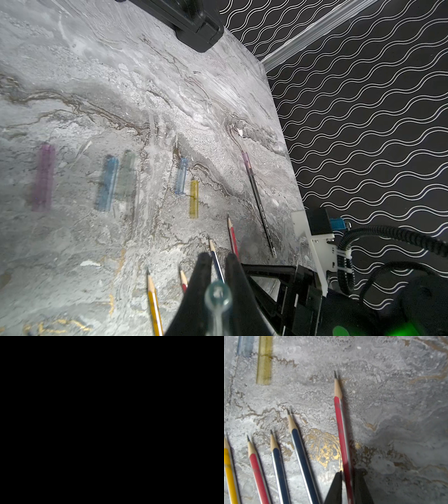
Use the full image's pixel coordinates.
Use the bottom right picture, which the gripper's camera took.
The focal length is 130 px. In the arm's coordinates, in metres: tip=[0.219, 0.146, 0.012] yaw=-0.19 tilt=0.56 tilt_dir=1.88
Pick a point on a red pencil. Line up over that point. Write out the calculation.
Red pencil: at (343, 437)
Spot straight below the gripper: (351, 480)
Error right in the image ≈ -0.007 m
Error up in the image ≈ 0.029 m
Image right, in the arm's axes = (cos(yaw), sin(yaw)) = (cos(-0.19), sin(-0.19)) = (0.982, -0.189)
Image up, in the arm's axes = (-sin(yaw), cos(yaw)) = (0.189, 0.982)
Move = error right · image right + error up · image up = -0.007 · (0.982, -0.189) + 0.029 · (0.189, 0.982) = (-0.001, 0.030) m
New position = tip + move = (0.219, 0.146) + (-0.001, 0.030) = (0.218, 0.176) m
Distance to move = √((-0.001)² + 0.030²) = 0.030 m
Lined up before moving (within 0.02 m)? 0.030 ≥ 0.02, so no
